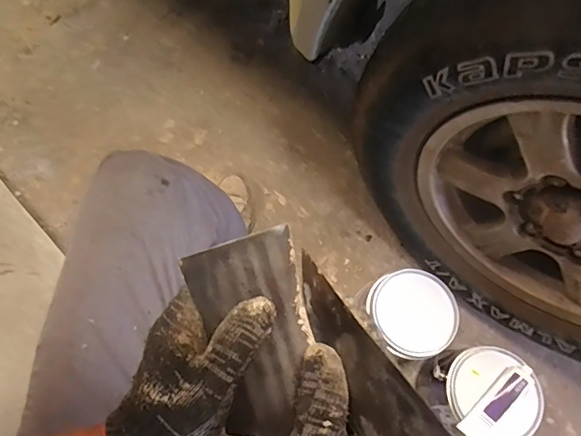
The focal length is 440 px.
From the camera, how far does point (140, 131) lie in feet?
3.209

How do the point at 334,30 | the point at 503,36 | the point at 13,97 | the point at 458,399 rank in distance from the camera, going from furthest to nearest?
the point at 13,97 → the point at 458,399 → the point at 334,30 → the point at 503,36

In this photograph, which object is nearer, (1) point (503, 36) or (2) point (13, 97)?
(1) point (503, 36)

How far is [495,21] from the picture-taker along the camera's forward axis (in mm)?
447

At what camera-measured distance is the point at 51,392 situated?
1.291 ft

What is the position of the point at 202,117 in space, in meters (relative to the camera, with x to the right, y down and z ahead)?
(-0.204, -0.231, 1.008)

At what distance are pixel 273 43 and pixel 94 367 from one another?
2.786ft

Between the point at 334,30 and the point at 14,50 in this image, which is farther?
the point at 14,50

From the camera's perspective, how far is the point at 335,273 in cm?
91.7

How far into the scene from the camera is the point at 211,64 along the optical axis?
3.370 feet

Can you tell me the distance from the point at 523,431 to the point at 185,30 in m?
1.037

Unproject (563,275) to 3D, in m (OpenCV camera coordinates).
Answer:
(0.410, 0.087, 0.681)

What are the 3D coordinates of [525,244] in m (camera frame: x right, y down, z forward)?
(0.365, 0.042, 0.703)

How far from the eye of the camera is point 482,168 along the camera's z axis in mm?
653

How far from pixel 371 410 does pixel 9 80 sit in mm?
1053

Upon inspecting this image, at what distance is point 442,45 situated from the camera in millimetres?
490

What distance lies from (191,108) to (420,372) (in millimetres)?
740

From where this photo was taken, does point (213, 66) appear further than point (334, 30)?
Yes

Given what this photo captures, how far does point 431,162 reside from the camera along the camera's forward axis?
2.260 ft

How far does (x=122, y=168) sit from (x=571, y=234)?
56.3cm

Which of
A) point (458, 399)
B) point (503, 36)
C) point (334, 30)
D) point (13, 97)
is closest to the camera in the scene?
point (503, 36)

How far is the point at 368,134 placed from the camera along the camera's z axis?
0.689m

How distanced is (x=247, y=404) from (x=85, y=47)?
101.4 cm
